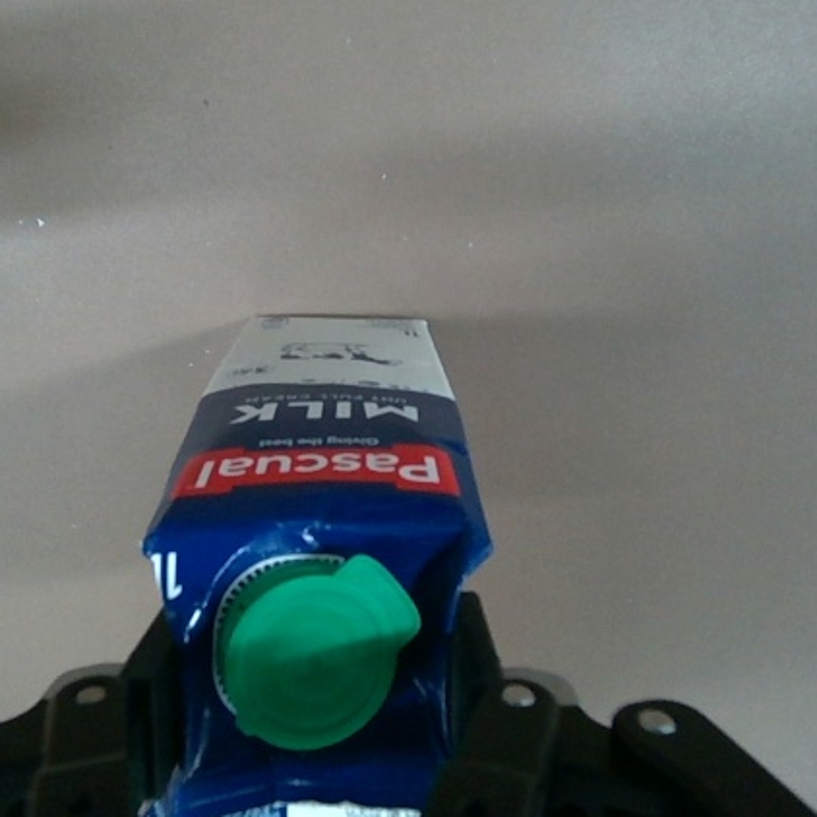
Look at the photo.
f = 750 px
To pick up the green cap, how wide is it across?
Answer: Approx. 0.030 m.
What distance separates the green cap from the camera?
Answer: Approx. 0.121 m.
